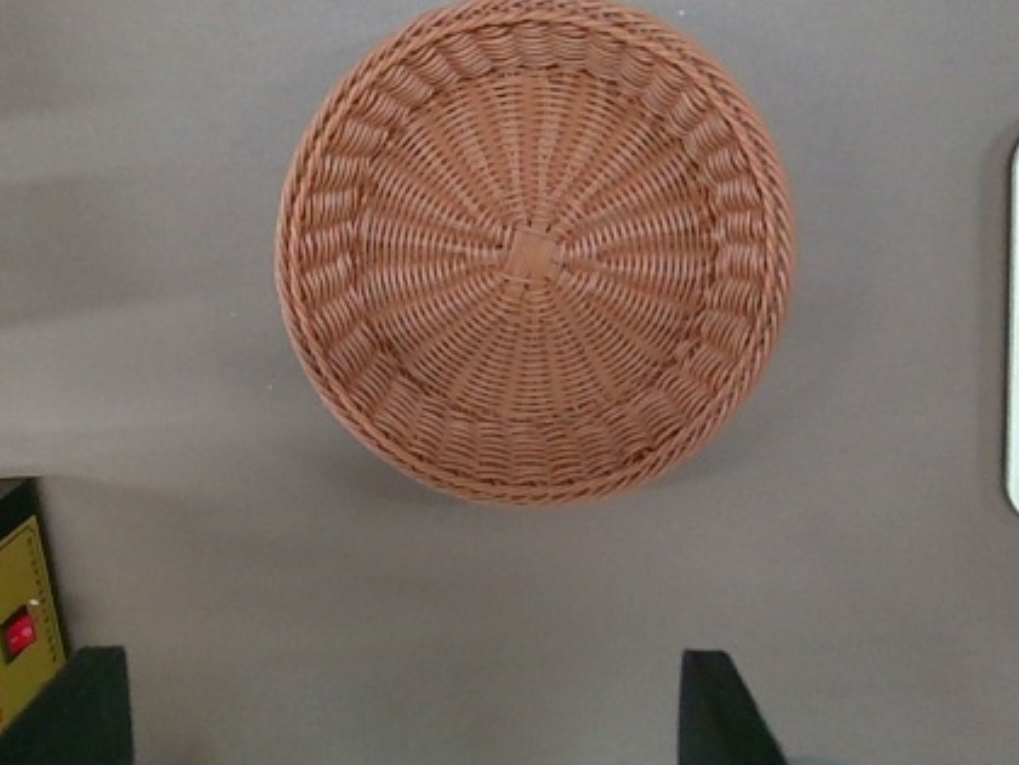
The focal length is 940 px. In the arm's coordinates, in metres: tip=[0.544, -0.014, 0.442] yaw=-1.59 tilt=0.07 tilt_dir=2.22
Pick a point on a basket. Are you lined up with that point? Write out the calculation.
Basket: pixel (537, 246)
Spot straight below the gripper: (497, 301)
Error right in the image ≈ 0.025 m
Error up in the image ≈ 0.033 m
Image right, in the arm's axes = (cos(yaw), sin(yaw)) = (cos(-1.59), sin(-1.59)) = (-0.019, -1.000)
Image up, in the arm's axes = (-sin(yaw), cos(yaw)) = (1.000, -0.019)
Move = error right · image right + error up · image up = 0.025 · (-0.019, -1.000) + 0.033 · (1.000, -0.019) = (0.033, -0.026) m
Goal = tip + move = (0.544, -0.014) + (0.033, -0.026) = (0.577, -0.040) m
Distance to move = √(0.033² + (-0.026)²) = 0.042 m
Lined up (within 0.02 m)? 0.042 ≥ 0.02, so no
